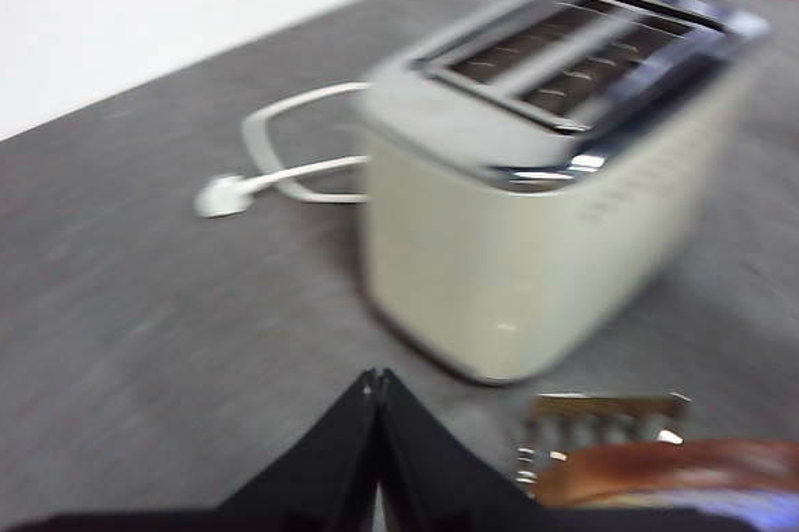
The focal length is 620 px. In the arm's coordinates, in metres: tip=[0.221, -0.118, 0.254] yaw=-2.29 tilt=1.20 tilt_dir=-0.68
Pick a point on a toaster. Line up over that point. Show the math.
Toaster: pixel (541, 140)
Going straight down, the gripper lands: below the image
Offset right in the image ~ 0.073 m
Offset up in the image ~ 0.190 m
Image right, in the arm's axes = (cos(yaw), sin(yaw)) = (cos(-2.29), sin(-2.29)) = (-0.659, -0.752)
Image up, in the arm's axes = (-sin(yaw), cos(yaw)) = (0.752, -0.659)
Move = offset right * image right + offset up * image up = 0.073 * (-0.659, -0.752) + 0.190 * (0.752, -0.659) = (0.095, -0.180) m
Goal = tip + move = (0.221, -0.118) + (0.095, -0.180) = (0.316, -0.298) m
Length of the move = sqrt(0.095**2 + (-0.180)**2) = 0.204 m
Lined up before the move (within 0.02 m)? 0.204 >= 0.02, so no
